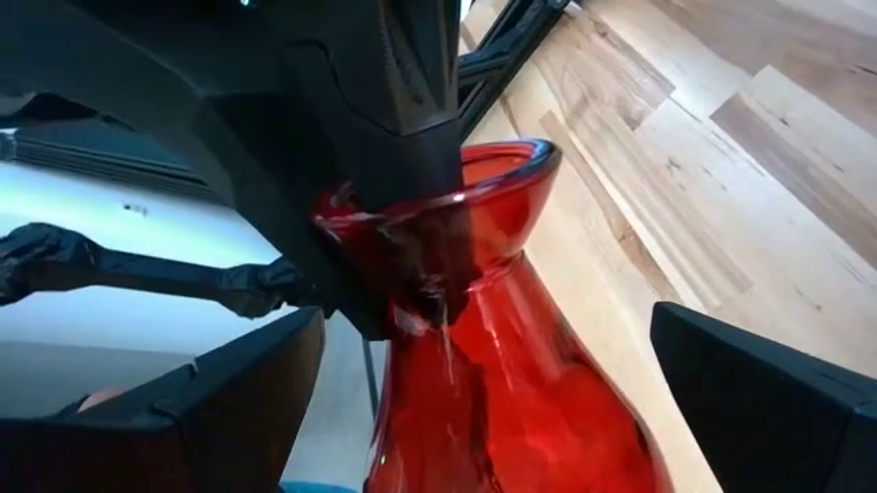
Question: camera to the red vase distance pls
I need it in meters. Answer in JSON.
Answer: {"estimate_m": 0.080}

